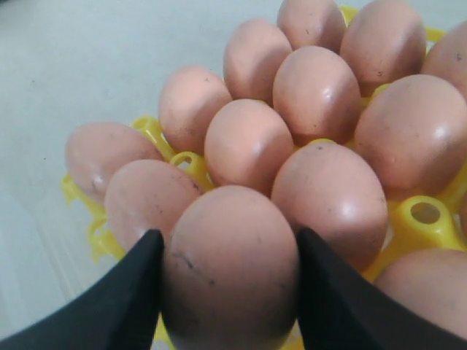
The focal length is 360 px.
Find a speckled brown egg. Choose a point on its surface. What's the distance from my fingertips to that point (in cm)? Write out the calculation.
Where the fingertips would meet: at (230, 255), depth ≈ 12.0 cm
Speckled brown egg: at (193, 95), depth ≈ 18.1 cm
Forward = object depth − fingertip depth = 18.1 − 12.0 = 6.1 cm
Right of the fingertips ≈ -1.9 cm
Down from the fingertips ≈ -6.4 cm
Straight-line distance = √(forward² + right² + down²) = √(6.1² + (-1.9)² + (-6.4)²) = 9.0 cm
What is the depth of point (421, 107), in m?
0.134
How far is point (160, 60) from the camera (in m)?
0.356
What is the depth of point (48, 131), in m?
0.319
